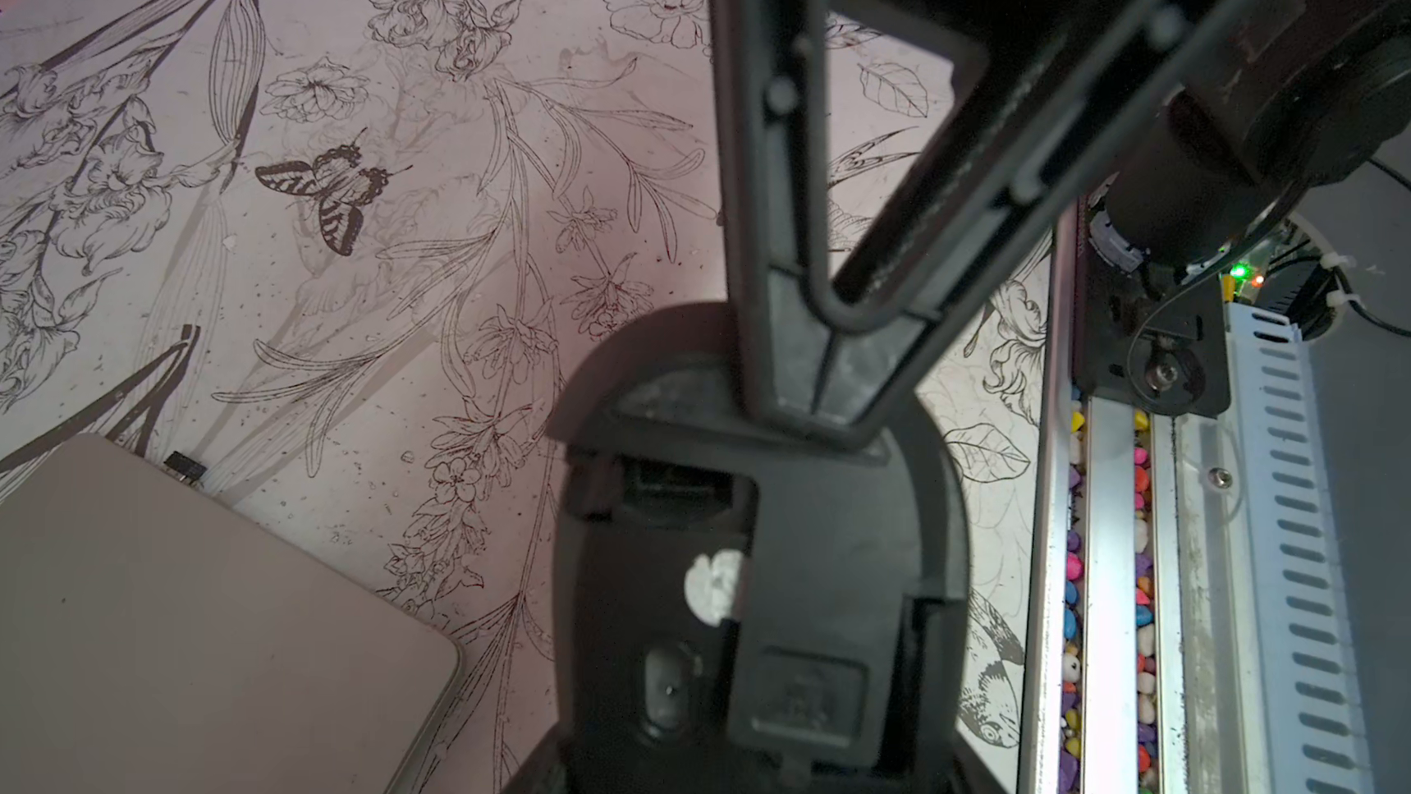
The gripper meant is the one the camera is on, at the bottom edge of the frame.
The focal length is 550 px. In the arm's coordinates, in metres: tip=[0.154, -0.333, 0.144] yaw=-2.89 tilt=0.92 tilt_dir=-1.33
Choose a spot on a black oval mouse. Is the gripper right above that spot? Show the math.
Black oval mouse: pixel (813, 574)
Where the gripper would land: (757, 754)
Offset right in the picture ≈ 0.007 m
Offset up in the picture ≈ 0.020 m
Picture right, in the arm's axes = (cos(yaw), sin(yaw)) = (cos(-2.89), sin(-2.89)) = (-0.969, -0.249)
Picture up, in the arm's axes = (-sin(yaw), cos(yaw)) = (0.249, -0.969)
Move = offset right · picture right + offset up · picture up = 0.007 · (-0.969, -0.249) + 0.020 · (0.249, -0.969) = (-0.002, -0.021) m
Target = tip + move = (0.154, -0.333) + (-0.002, -0.021) = (0.152, -0.354) m
Length of the move = √((-0.002)² + (-0.021)²) = 0.021 m
Lined up (within 0.02 m)? 0.021 ≥ 0.02, so no
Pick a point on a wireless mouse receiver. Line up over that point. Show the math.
Wireless mouse receiver: pixel (676, 490)
Where the gripper would land: (757, 754)
Offset right in the picture ≈ -0.011 m
Offset up in the picture ≈ 0.031 m
Picture right, in the arm's axes = (cos(yaw), sin(yaw)) = (cos(-2.89), sin(-2.89)) = (-0.969, -0.249)
Picture up, in the arm's axes = (-sin(yaw), cos(yaw)) = (0.249, -0.969)
Move = offset right · picture right + offset up · picture up = -0.011 · (-0.969, -0.249) + 0.031 · (0.249, -0.969) = (0.018, -0.027) m
Target = tip + move = (0.154, -0.333) + (0.018, -0.027) = (0.172, -0.360) m
Length of the move = √(0.018² + (-0.027)²) = 0.032 m
Already lined up (within 0.02 m)? 0.032 ≥ 0.02, so no
